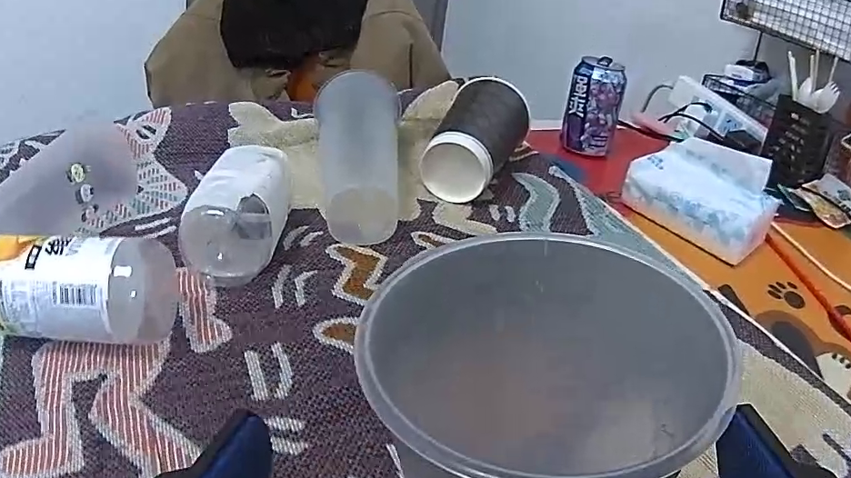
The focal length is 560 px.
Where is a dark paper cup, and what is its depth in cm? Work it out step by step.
Pixel: (489, 118)
Edges: (442, 122), (507, 160)
Size in the image = √((507 - 442)² + (160 - 122)²) = 75 px
Physical size ≈ 6.8 cm
Depth = focal length × physical size / size in the image = 560 × 6.8 / 75 = 50.8 cm
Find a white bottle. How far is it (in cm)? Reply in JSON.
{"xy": [236, 213], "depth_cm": 32.2}
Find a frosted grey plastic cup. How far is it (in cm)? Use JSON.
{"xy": [545, 381], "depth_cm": 16.7}
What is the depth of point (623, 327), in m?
0.15
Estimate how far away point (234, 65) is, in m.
0.95
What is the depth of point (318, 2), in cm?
91.8
